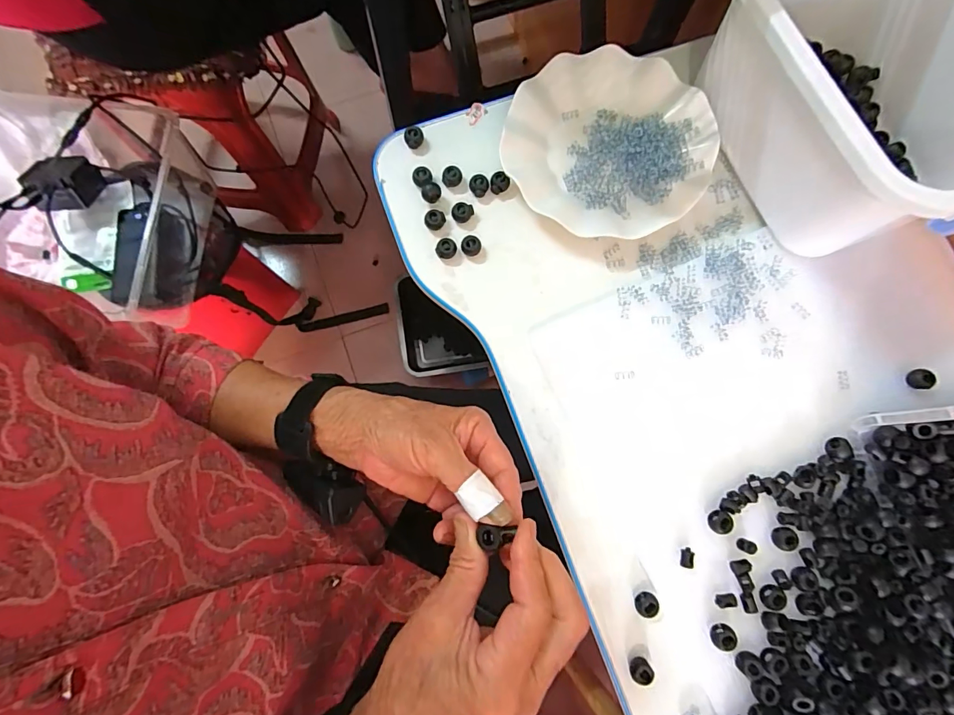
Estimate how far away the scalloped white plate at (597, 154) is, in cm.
40.0
